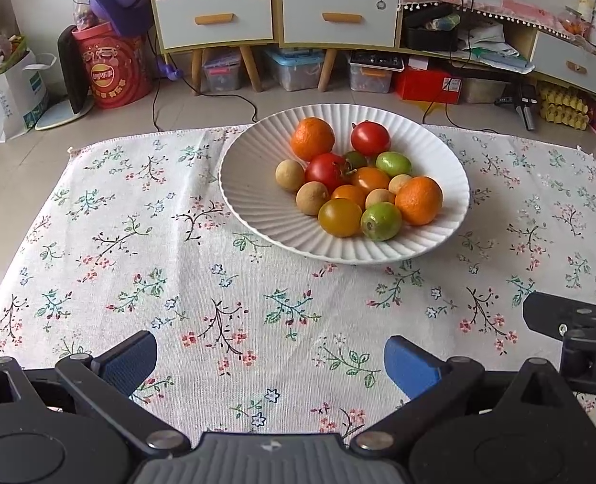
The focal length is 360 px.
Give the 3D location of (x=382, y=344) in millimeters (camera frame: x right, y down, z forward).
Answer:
(57, 68, 226)

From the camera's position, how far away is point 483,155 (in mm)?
377

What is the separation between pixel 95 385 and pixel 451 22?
3.969ft

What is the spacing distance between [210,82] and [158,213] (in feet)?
3.211

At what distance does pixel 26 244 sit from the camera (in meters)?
0.286

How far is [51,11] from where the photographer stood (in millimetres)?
966

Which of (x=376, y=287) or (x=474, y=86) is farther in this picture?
(x=474, y=86)

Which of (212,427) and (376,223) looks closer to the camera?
(212,427)

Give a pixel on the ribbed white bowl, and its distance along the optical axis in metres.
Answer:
[253, 200], 0.273 metres

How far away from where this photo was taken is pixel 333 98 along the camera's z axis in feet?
3.670

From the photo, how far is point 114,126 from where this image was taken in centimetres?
104.1

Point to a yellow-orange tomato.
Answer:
(340,217)

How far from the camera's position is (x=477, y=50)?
3.161 ft

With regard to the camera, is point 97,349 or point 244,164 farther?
point 244,164

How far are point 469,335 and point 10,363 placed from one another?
0.851ft

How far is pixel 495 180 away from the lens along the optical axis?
0.350m

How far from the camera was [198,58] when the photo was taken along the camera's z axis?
1039 mm

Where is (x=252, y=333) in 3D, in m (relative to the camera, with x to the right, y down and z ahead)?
(-0.030, 0.062, 0.233)

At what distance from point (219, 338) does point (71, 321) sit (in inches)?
4.86
